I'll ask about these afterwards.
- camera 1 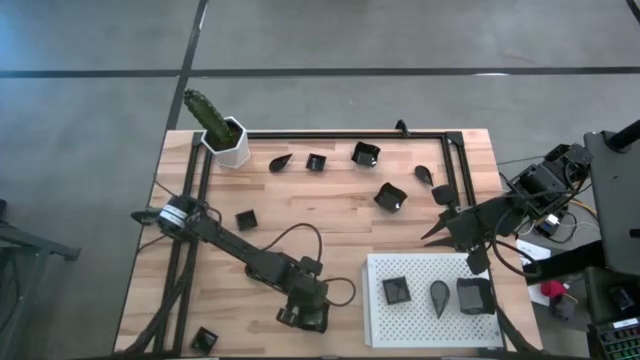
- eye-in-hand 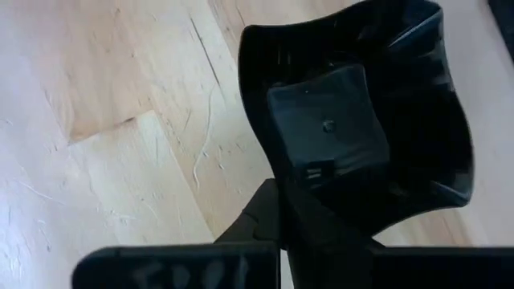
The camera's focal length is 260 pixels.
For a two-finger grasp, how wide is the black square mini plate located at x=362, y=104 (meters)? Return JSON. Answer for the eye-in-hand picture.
{"estimate_m": 0.049}

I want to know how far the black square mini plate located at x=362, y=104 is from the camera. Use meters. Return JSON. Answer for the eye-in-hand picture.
{"estimate_m": 0.132}

